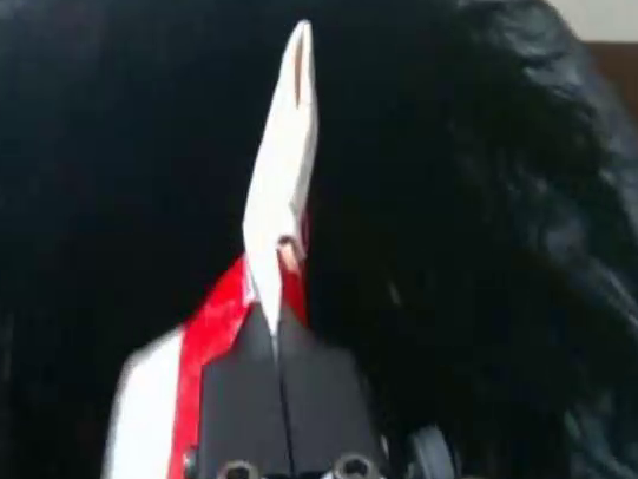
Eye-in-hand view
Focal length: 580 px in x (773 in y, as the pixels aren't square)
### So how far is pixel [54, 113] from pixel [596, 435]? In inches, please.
8.1 inches

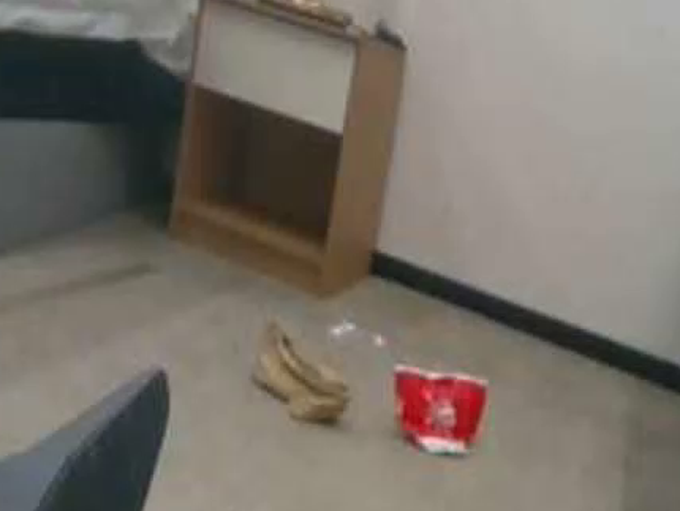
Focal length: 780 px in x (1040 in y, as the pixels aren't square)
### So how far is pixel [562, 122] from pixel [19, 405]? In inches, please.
50.4 inches

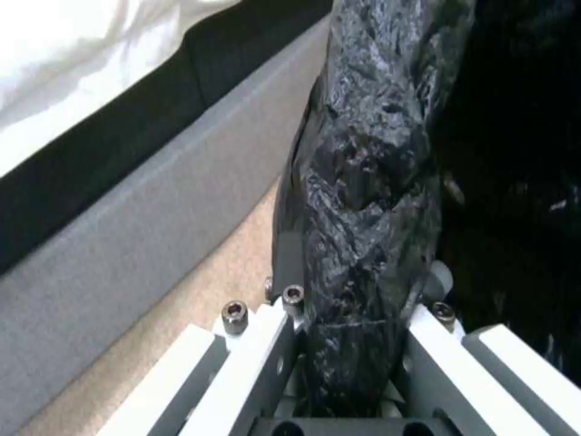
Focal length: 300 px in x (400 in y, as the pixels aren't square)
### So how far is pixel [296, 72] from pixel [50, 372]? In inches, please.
23.6 inches

